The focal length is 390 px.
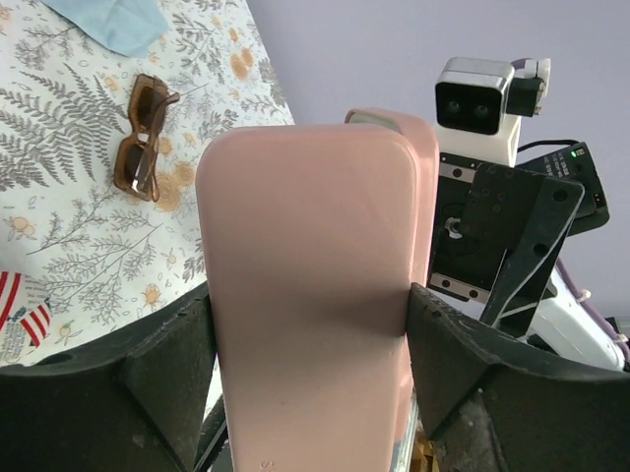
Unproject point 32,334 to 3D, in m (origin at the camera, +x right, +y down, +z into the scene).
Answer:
(-0.198, 0.067, 0.265)

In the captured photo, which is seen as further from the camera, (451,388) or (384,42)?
(384,42)

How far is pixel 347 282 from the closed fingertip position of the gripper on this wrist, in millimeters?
24

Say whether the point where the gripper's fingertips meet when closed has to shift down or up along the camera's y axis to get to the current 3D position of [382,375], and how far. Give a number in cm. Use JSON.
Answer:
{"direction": "down", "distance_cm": 3.3}

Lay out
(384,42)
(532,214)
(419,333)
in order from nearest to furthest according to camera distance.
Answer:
(419,333) < (532,214) < (384,42)

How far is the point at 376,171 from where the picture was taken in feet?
0.38

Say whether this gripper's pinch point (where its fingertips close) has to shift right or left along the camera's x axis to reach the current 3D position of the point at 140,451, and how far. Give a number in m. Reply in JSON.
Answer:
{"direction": "left", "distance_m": 0.035}

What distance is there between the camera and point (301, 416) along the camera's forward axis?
5.89 inches

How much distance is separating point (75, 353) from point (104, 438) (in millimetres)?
21

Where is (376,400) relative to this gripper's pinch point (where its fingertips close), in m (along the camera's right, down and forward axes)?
(0.026, 0.044, 0.002)

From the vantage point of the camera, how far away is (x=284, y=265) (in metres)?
0.12

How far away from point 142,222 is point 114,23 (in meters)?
0.21

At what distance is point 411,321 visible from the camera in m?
0.13

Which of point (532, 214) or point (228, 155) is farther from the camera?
point (532, 214)

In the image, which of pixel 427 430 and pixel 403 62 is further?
pixel 403 62

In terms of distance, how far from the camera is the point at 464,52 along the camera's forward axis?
62.1 centimetres

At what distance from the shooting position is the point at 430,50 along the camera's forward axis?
636mm

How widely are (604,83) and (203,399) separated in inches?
28.33

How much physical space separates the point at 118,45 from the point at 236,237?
396 millimetres

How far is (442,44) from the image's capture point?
24.66 inches

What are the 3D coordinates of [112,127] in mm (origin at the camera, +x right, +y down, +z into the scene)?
(-208, -115, 388)

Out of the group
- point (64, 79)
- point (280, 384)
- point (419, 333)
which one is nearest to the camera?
point (419, 333)

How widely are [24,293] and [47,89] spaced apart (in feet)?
0.62

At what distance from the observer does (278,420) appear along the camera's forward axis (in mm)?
149

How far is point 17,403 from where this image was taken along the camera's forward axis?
49mm

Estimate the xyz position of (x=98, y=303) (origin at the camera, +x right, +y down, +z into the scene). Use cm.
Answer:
(-19.7, 5.8, 34.5)
